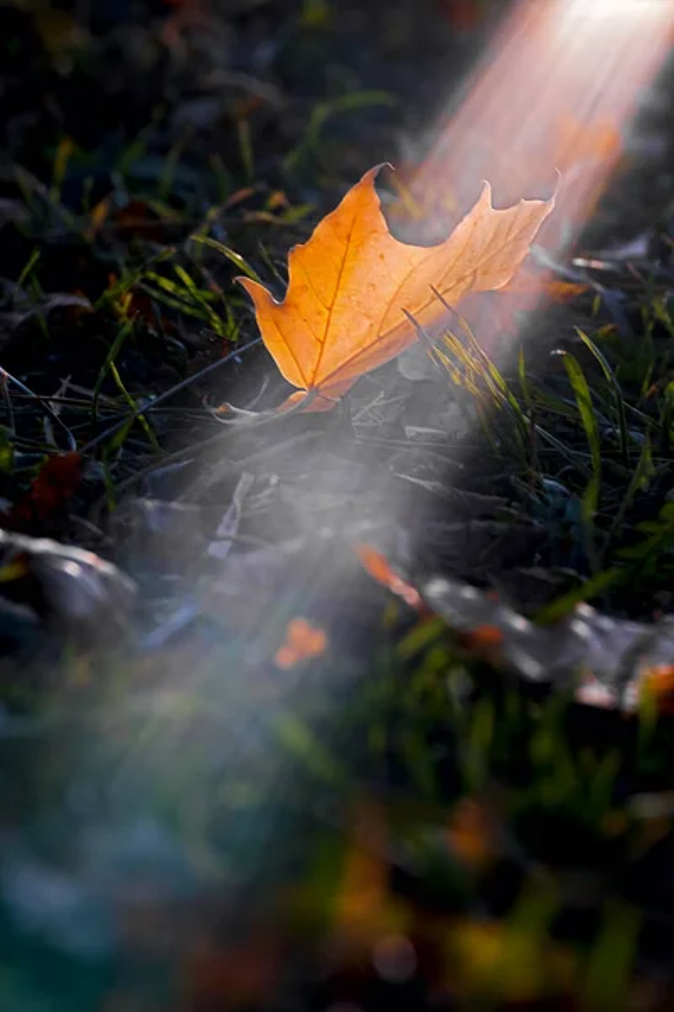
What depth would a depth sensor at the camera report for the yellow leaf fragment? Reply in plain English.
43.8 centimetres from the camera.

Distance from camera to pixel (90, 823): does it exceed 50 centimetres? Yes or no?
no

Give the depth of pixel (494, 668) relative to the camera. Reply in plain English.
Looks like 38.5 centimetres.

